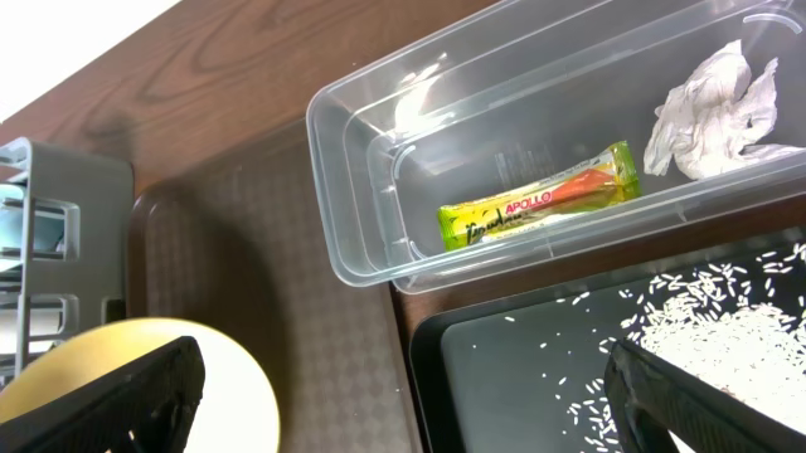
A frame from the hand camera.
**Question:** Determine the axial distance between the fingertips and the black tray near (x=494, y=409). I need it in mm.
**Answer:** roughly 136 mm

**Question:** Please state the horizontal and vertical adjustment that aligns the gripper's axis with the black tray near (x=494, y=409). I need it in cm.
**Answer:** 6.6 cm to the right, then 16.6 cm down

